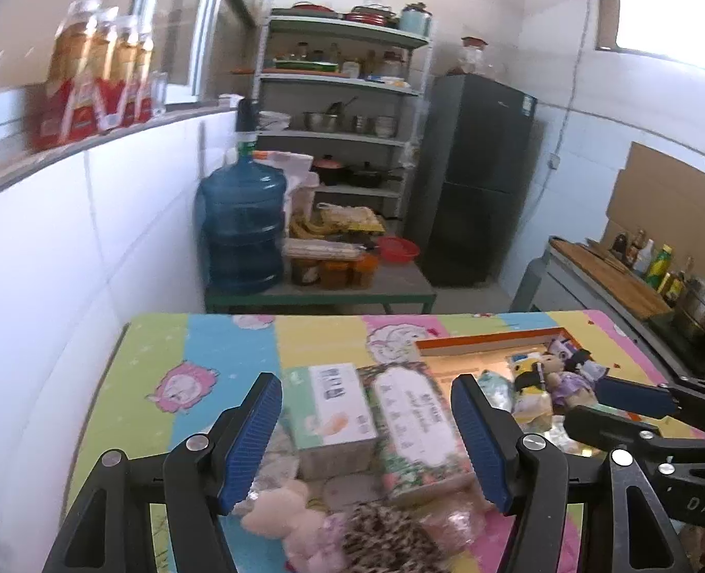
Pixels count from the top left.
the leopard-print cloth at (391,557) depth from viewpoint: 6.9 inches.
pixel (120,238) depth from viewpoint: 15.7 inches.
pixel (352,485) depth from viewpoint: 10.0 inches.
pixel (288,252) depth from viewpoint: 40.9 inches.
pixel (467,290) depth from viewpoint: 89.6 inches.
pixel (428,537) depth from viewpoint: 7.6 inches.
